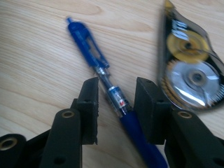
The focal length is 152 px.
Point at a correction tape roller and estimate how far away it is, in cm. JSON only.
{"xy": [193, 66], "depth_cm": 10.8}
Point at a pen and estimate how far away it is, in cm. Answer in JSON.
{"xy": [108, 84], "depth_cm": 11.4}
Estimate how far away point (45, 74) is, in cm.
12.0
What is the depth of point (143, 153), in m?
0.09
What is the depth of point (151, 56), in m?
0.13
